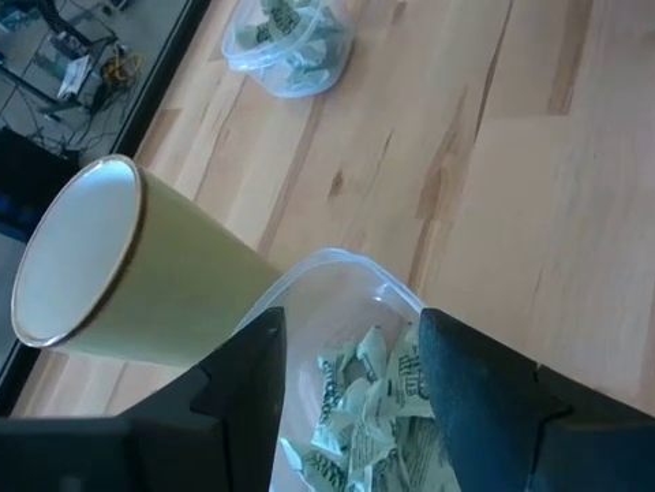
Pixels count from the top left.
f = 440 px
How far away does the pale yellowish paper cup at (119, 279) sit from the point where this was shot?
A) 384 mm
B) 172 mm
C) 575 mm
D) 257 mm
B
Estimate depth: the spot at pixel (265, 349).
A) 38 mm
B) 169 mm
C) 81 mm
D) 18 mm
C
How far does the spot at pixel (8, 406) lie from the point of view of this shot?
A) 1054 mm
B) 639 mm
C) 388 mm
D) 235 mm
C
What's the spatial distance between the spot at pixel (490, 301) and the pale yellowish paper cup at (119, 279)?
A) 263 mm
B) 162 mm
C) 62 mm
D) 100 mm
B
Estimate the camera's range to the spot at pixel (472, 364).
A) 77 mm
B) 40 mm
A
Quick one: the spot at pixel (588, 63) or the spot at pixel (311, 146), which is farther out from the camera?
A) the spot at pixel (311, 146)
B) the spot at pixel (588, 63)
A
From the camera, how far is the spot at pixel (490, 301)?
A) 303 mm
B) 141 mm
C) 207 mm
C
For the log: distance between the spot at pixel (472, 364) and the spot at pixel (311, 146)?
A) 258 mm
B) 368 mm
A
